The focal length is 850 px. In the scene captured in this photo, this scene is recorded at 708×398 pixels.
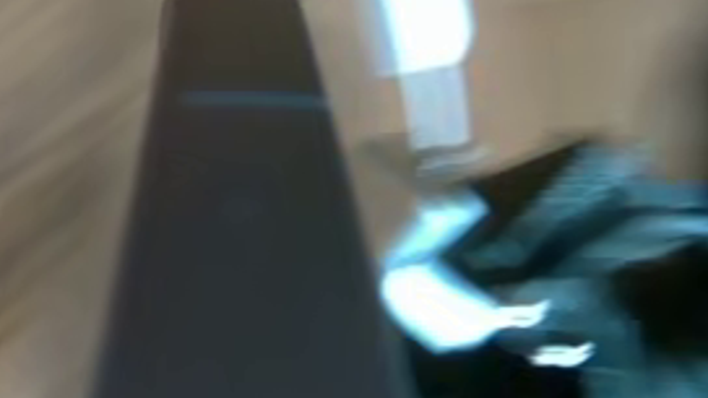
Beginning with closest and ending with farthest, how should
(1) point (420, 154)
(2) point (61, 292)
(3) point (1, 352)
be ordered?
(3) point (1, 352)
(2) point (61, 292)
(1) point (420, 154)

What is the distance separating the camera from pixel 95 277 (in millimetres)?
283

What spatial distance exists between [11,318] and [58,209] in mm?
40

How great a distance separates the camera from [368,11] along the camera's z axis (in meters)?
0.518

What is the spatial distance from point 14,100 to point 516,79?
686 mm

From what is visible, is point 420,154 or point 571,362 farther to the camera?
point 420,154

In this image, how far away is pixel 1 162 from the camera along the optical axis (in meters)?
0.242

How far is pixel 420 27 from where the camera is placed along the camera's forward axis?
1.888ft

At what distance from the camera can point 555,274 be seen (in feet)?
0.626

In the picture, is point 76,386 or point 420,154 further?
point 420,154

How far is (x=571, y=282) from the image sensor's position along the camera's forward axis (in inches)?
7.61

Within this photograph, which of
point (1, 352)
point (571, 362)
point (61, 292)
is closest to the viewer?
point (571, 362)

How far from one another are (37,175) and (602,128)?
2.593ft

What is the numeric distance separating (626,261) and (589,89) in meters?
0.770

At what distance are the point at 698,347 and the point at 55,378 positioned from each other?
18.3 cm

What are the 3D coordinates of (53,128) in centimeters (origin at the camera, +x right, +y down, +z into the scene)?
(-9.8, -2.3, 26.4)

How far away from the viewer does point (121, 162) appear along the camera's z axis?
298 mm

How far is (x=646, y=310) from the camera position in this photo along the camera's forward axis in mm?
213

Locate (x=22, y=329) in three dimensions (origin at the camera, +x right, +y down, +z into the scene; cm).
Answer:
(-10.3, 4.1, 25.1)

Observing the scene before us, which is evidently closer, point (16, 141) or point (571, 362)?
point (571, 362)

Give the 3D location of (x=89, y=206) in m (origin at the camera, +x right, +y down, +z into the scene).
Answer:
(-0.091, 0.003, 0.281)

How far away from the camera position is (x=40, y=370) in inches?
10.16

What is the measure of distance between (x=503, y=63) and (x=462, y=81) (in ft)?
0.473
